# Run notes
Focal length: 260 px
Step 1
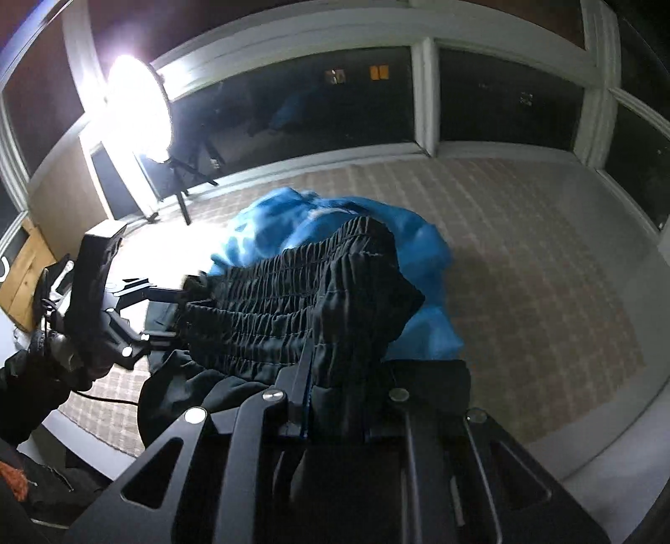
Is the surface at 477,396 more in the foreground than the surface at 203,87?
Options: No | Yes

Yes

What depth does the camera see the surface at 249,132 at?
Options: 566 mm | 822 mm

566 mm

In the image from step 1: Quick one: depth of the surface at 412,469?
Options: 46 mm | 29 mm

46 mm

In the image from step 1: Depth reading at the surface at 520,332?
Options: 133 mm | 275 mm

275 mm

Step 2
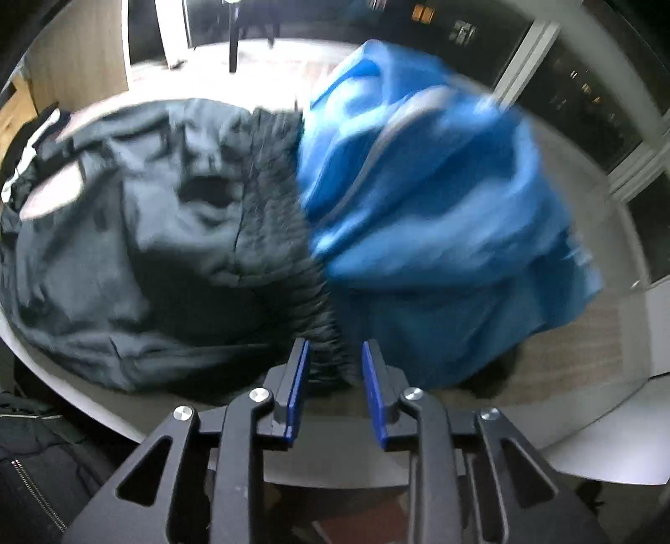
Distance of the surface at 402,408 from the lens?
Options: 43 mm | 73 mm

73 mm

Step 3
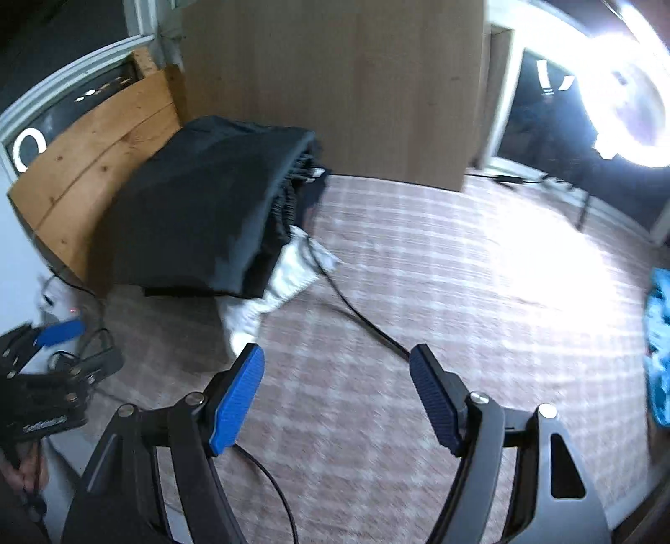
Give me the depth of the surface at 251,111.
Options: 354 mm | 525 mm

354 mm

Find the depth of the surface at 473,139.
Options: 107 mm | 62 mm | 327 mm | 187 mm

327 mm

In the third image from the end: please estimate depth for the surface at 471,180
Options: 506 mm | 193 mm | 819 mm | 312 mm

506 mm

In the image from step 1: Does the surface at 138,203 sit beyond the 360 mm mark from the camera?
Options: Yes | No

Yes

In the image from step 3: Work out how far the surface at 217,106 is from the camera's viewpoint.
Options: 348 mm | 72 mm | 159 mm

348 mm

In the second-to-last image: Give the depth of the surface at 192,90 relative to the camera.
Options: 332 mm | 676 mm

332 mm

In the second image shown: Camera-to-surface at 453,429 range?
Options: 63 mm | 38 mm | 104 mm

63 mm

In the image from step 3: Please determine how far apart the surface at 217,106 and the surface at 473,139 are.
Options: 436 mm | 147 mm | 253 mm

436 mm

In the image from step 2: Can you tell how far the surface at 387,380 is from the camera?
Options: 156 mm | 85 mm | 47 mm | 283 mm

85 mm

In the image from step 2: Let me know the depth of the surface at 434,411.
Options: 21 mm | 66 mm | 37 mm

66 mm

